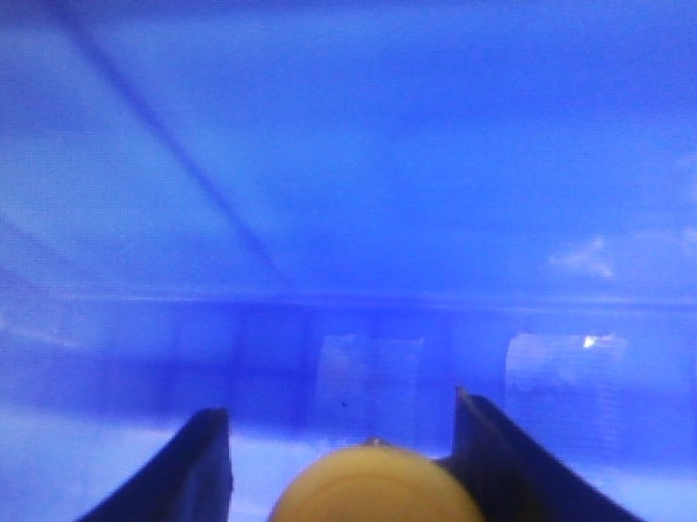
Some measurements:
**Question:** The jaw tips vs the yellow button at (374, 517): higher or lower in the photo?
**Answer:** higher

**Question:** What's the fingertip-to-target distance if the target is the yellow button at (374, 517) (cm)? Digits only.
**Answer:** 2.3

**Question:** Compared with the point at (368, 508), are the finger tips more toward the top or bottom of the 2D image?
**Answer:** top

